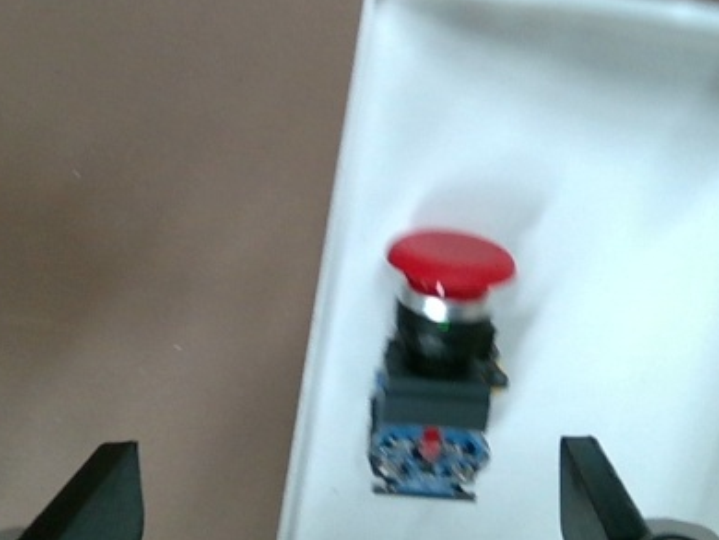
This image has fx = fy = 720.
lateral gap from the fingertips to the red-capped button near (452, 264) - Right: 2.7 cm
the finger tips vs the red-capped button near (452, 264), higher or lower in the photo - Lower
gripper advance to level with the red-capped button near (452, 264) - 4.2 cm
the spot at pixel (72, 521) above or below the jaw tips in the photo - Below
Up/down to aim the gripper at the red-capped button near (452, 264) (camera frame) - Up
